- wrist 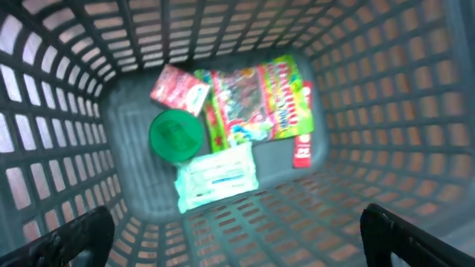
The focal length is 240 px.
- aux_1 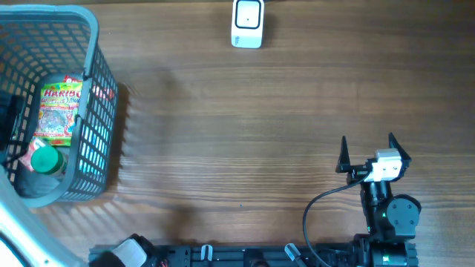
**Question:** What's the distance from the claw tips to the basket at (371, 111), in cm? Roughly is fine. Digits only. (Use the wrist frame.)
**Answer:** 33

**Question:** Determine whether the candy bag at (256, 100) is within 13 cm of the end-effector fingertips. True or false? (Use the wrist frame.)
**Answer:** False

